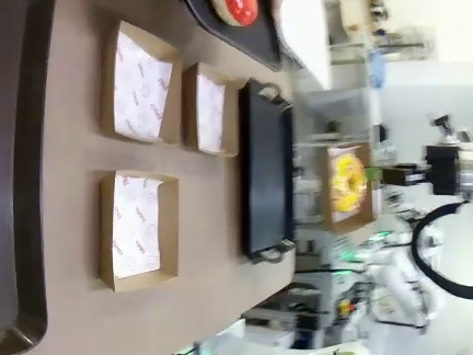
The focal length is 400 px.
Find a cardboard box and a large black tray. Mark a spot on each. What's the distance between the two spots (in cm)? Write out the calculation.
Cardboard box: at (170, 134), depth ≈ 54.4 cm
Large black tray: at (264, 112), depth ≈ 88.6 cm
Difference across the image ≈ 22.3 cm
Depth difference = 88.6 - 54.4 = 34.2 cm
Total distance = sqrt(difference across the image^2 + depth difference^2) = sqrt(22.3^2 + 34.2^2) = 40.8 cm
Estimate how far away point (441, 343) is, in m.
3.476
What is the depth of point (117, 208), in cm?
48.1
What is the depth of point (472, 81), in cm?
359.4
